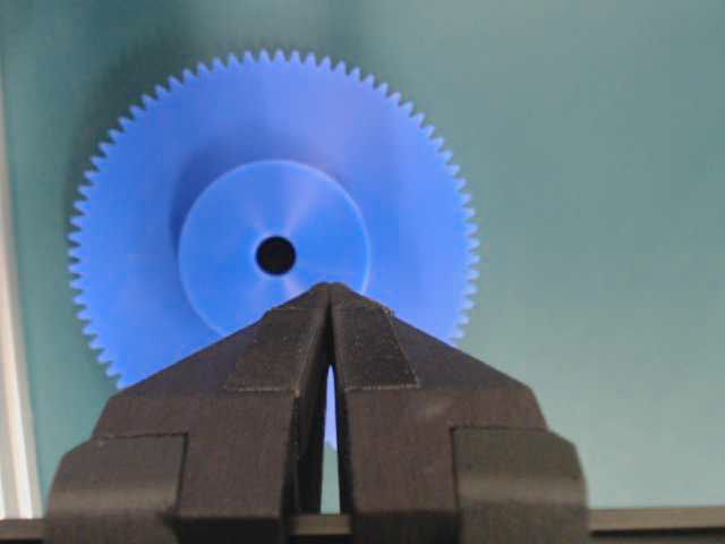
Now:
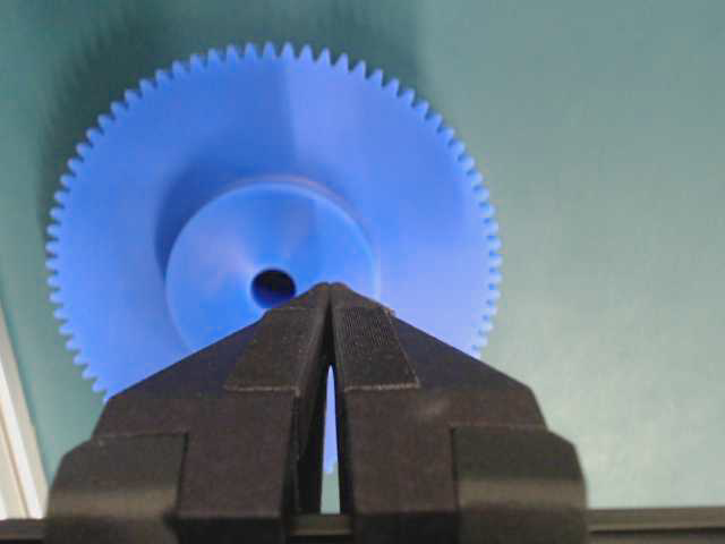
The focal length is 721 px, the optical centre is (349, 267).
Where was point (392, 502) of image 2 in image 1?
on the gripper
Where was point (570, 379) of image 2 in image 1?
[567, 333]
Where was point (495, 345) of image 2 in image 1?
[493, 296]
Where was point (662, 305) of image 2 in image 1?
[650, 259]
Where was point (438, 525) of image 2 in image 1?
on the gripper
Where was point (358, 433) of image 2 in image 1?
on the gripper
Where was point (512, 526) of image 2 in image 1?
on the gripper
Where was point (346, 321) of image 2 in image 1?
on the gripper
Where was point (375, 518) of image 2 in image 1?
on the gripper
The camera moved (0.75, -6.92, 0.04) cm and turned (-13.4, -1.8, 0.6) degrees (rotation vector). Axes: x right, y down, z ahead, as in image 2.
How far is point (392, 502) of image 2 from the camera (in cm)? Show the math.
Same point in image 1: it moves with the camera, so can't triangulate
Depth by eye ≈ 8.3 cm
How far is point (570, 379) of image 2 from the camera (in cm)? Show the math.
Same point in image 1: (567, 333)
Lens distortion: small
With the camera's turn undone = (567, 333) rotated by (13.4, 1.8, -0.6) degrees = (593, 161)
Shift in y = 161 - 379 = -218 px
Pixels from centre = 161 - 267 = -106 px
Depth = (focal length * move down - pixels from centre * move ahead) / shift = (721 * (-6.92) - (-106) * 0.04) / (-218) = (-4989.32 - (-4.24)) / (-218) = -4985.08 / (-218) = 22.9 cm
